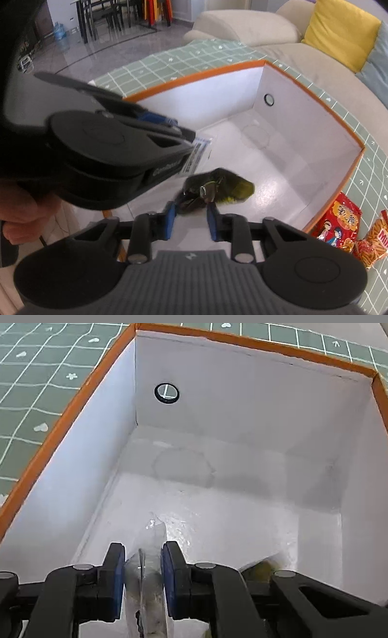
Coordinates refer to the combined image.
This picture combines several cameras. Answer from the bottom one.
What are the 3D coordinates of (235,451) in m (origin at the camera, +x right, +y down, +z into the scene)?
(0.040, -0.029, 0.356)

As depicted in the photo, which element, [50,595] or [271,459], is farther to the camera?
[271,459]

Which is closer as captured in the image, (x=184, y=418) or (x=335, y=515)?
(x=335, y=515)

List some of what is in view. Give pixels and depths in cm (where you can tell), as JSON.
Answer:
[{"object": "clear plastic snack packet", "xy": [146, 601]}, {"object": "orange-rimmed white box", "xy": [67, 427], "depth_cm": 20.2}]

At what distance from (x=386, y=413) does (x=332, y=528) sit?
0.112m

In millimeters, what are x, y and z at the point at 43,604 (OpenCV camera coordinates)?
(-36, 31, 80)

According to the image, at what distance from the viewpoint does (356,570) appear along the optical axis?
0.256m

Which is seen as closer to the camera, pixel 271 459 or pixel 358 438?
pixel 358 438

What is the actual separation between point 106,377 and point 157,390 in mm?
91

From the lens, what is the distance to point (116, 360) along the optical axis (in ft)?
0.861

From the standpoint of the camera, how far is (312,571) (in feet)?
0.918

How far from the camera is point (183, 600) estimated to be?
0.331 feet

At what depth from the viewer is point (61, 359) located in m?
0.449

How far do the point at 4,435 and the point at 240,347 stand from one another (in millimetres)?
251

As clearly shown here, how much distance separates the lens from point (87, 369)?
1.429ft

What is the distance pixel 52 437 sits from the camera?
0.610 ft

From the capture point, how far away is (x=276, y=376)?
29.8 centimetres

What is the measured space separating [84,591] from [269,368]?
250 mm
